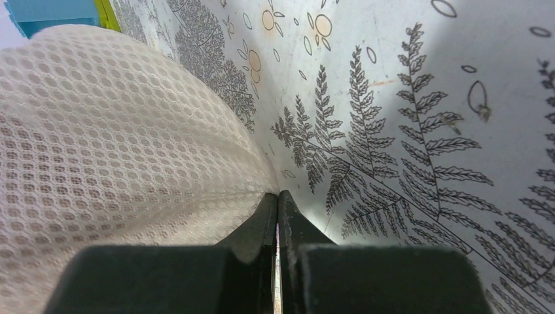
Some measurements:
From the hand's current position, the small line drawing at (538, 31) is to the right.
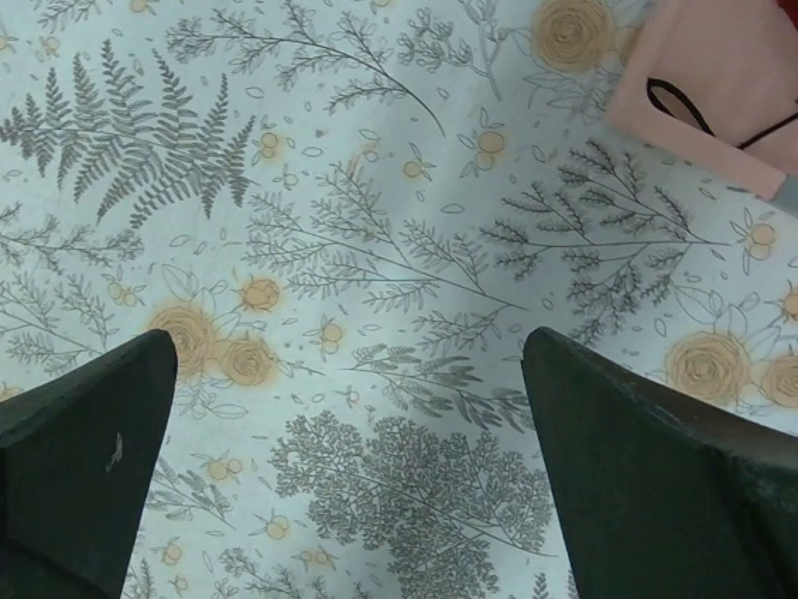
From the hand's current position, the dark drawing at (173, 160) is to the left.
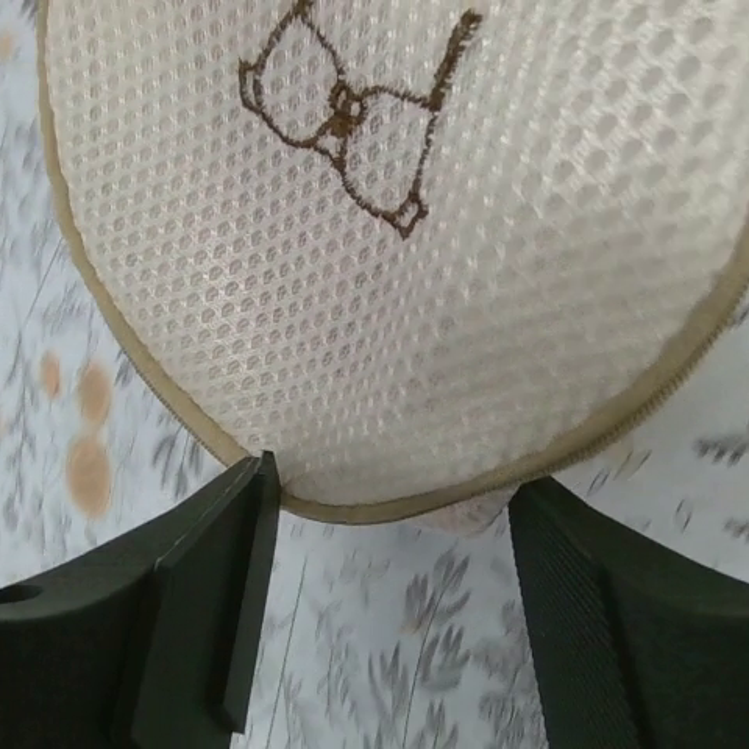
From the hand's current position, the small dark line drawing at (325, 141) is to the left.
